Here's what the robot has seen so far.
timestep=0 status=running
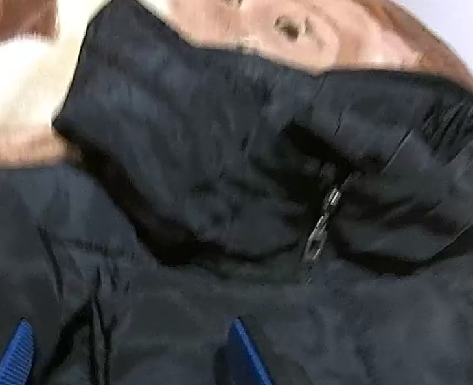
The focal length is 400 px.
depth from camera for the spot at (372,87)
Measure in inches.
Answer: 11.9
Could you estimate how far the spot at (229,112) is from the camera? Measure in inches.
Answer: 8.2
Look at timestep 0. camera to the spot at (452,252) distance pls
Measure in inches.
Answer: 10.2
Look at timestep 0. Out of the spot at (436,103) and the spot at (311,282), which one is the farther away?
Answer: spot at (436,103)
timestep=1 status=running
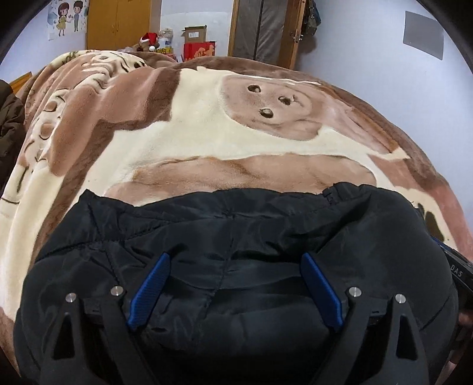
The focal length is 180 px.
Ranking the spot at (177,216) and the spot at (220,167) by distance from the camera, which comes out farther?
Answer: spot at (220,167)
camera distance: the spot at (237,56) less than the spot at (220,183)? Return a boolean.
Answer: false
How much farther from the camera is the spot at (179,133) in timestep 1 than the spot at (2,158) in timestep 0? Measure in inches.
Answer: 2.4
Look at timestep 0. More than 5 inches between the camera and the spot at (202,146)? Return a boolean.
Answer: true
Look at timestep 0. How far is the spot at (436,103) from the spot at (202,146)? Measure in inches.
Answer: 8.2
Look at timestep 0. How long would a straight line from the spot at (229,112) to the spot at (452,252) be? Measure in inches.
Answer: 7.5
